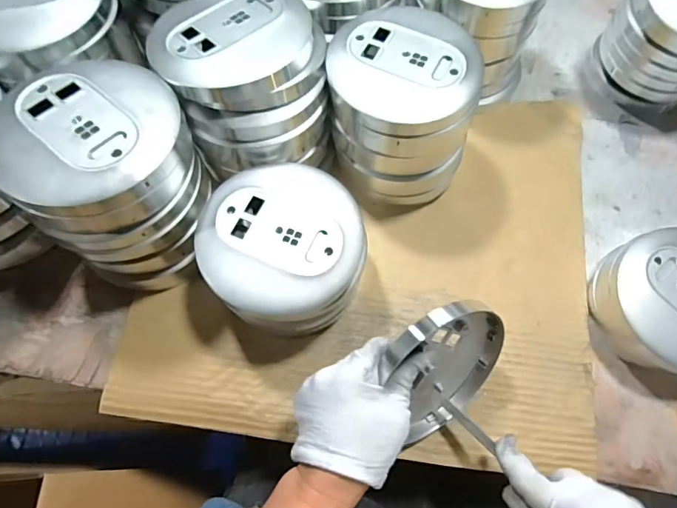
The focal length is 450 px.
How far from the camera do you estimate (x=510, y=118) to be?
51.7cm

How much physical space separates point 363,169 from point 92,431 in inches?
25.90

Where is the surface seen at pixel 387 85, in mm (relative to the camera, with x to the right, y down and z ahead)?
(43, -142, 380)

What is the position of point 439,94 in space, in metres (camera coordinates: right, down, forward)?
(0.088, -0.135, 0.378)

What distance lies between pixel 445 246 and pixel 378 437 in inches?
9.19

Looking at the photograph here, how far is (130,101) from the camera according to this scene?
1.157 feet

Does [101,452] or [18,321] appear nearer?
[18,321]

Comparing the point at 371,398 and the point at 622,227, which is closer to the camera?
the point at 371,398

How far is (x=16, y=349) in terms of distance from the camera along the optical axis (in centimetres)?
43.9

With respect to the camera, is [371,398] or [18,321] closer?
[371,398]

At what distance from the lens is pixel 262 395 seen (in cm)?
41.5

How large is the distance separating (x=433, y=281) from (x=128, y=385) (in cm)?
30.1

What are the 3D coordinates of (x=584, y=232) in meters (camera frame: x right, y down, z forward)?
(0.271, -0.024, 0.467)

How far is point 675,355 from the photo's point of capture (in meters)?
0.357

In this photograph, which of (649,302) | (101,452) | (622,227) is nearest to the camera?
(649,302)

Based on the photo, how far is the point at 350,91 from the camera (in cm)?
38.4

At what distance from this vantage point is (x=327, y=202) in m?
0.381

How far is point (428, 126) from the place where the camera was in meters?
0.393

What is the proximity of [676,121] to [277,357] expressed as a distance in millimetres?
553

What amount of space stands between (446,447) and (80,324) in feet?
1.194

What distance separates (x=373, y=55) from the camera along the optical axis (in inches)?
15.21

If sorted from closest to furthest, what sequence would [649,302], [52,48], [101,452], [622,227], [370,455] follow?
[370,455], [649,302], [52,48], [622,227], [101,452]

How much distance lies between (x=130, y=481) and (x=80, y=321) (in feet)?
0.704
